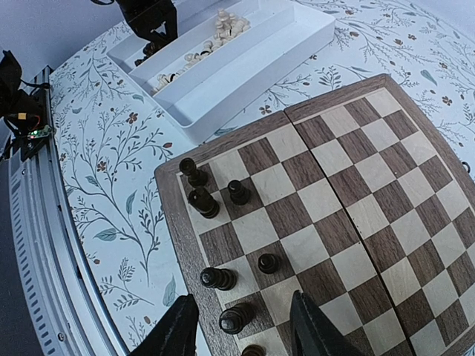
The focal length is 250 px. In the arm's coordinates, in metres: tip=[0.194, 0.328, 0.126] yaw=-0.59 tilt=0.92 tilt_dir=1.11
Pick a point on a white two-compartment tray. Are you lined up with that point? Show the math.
White two-compartment tray: at (289, 31)
Going straight down, the gripper lands at: (263, 300)
Error right in the image ≈ 0.064 m
Error up in the image ≈ 0.351 m
Image right, in the arm's axes = (cos(yaw), sin(yaw)) = (cos(-0.59), sin(-0.59)) = (0.831, -0.556)
Image up, in the arm's axes = (-sin(yaw), cos(yaw)) = (0.556, 0.831)
Move = error right * image right + error up * image up = 0.064 * (0.831, -0.556) + 0.351 * (0.556, 0.831) = (0.248, 0.256) m
Target = tip + move = (0.194, 0.328) + (0.248, 0.256) = (0.442, 0.584) m
Distance to move = sqrt(0.248^2 + 0.256^2) = 0.356 m
Lined up (within 0.02 m)? 0.356 >= 0.02, so no
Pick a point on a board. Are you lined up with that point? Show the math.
Board: at (361, 202)
Going straight down, the gripper lands at: (263, 300)
Error right in the image ≈ 0.087 m
Error up in the image ≈ 0.070 m
Image right, in the arm's axes = (cos(yaw), sin(yaw)) = (cos(-0.59), sin(-0.59)) = (0.831, -0.556)
Image up, in the arm's axes = (-sin(yaw), cos(yaw)) = (0.556, 0.831)
Move = error right * image right + error up * image up = 0.087 * (0.831, -0.556) + 0.070 * (0.556, 0.831) = (0.111, 0.010) m
Target = tip + move = (0.194, 0.328) + (0.111, 0.010) = (0.305, 0.338) m
Distance to move = sqrt(0.111^2 + 0.010^2) = 0.111 m
Lined up (within 0.02 m)? 0.111 >= 0.02, so no
